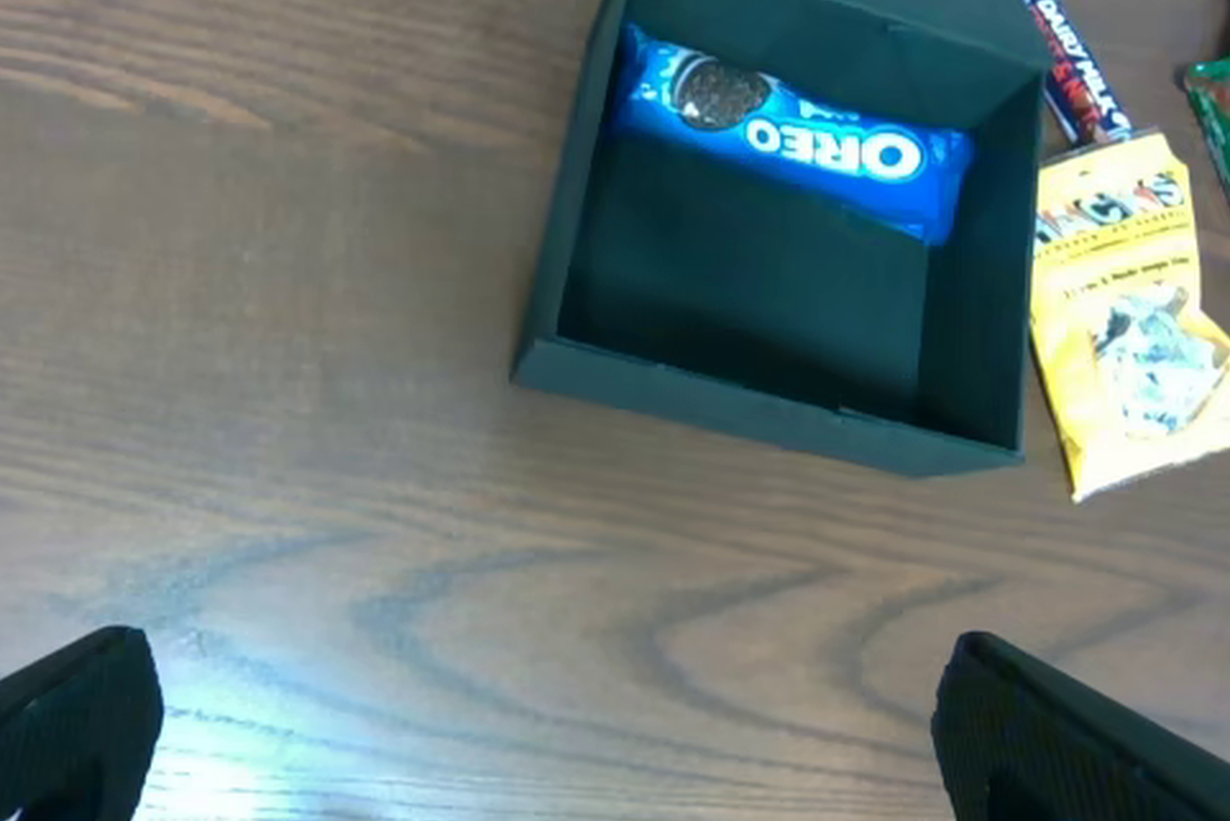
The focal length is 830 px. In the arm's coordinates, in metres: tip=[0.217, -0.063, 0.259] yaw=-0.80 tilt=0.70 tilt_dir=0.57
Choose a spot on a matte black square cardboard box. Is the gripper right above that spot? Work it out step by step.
Matte black square cardboard box: pixel (742, 315)
Going straight down, the gripper lands at: (427, 596)
Gap right in the image: about 0.145 m
Gap up in the image: about 0.132 m
Image right, in the arm's axes = (cos(yaw), sin(yaw)) = (cos(-0.80), sin(-0.80)) = (0.697, -0.717)
Image up, in the arm's axes = (-sin(yaw), cos(yaw)) = (0.717, 0.697)
Move = gap right * image right + gap up * image up = 0.145 * (0.697, -0.717) + 0.132 * (0.717, 0.697) = (0.196, -0.012) m
Target = tip + move = (0.217, -0.063) + (0.196, -0.012) = (0.413, -0.075) m
Distance to move = sqrt(0.196^2 + (-0.012)^2) = 0.196 m
Lined up (within 0.02 m)? 0.196 >= 0.02, so no
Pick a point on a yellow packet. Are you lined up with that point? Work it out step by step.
Yellow packet: pixel (1157, 392)
Going straight down, the gripper lands at: (427, 596)
Gap right in the image: about 0.342 m
Gap up in the image: about 0.098 m
Image right, in the arm's axes = (cos(yaw), sin(yaw)) = (cos(-0.80), sin(-0.80)) = (0.697, -0.717)
Image up, in the arm's axes = (-sin(yaw), cos(yaw)) = (0.717, 0.697)
Move = gap right * image right + gap up * image up = 0.342 * (0.697, -0.717) + 0.098 * (0.717, 0.697) = (0.309, -0.177) m
Target = tip + move = (0.217, -0.063) + (0.309, -0.177) = (0.526, -0.240) m
Distance to move = sqrt(0.309^2 + (-0.177)^2) = 0.356 m
Lined up (within 0.02 m)? 0.356 >= 0.02, so no
